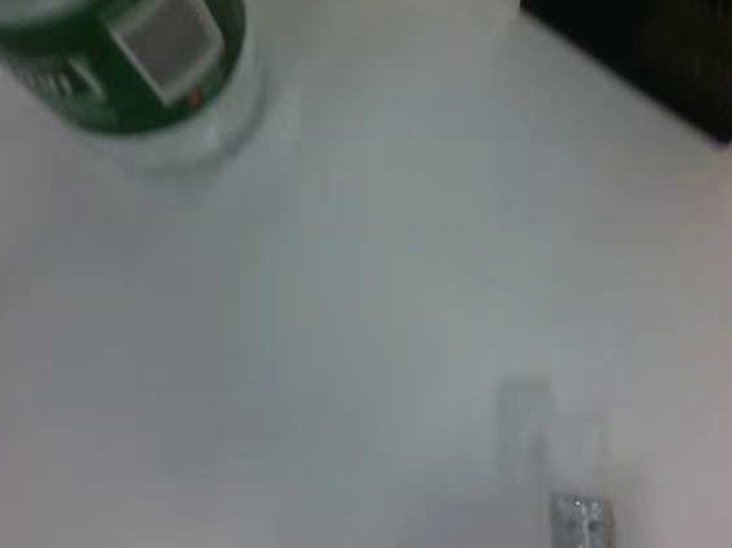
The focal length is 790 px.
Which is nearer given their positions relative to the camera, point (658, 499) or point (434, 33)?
point (658, 499)

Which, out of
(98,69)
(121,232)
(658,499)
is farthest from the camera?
(121,232)

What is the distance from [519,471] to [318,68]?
0.128 metres

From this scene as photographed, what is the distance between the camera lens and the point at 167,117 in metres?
0.197

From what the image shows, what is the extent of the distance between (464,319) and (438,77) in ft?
0.236

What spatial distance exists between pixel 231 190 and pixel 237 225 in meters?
0.011

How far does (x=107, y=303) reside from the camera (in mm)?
224

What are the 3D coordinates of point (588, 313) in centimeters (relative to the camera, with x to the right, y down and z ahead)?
(6.0, 1.0, 21.0)

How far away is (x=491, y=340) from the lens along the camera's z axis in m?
0.211

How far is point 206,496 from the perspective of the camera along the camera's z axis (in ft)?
0.684

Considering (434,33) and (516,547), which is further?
(434,33)

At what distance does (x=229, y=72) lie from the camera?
0.201 m

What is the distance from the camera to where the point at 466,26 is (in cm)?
23.3

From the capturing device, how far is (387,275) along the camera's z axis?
0.218 m

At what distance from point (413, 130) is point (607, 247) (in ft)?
0.209

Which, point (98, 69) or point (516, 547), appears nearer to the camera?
point (98, 69)

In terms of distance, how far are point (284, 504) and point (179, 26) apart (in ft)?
0.392

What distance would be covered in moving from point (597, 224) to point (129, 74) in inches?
4.92

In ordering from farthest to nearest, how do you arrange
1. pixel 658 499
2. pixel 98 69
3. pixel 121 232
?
pixel 121 232 > pixel 658 499 > pixel 98 69

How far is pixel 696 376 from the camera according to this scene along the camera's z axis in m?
0.203

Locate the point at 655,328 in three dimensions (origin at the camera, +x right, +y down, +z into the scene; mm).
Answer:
(77, 15, 207)

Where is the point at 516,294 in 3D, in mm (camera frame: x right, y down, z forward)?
(41, 6, 213)

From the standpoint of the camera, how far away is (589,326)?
0.209m
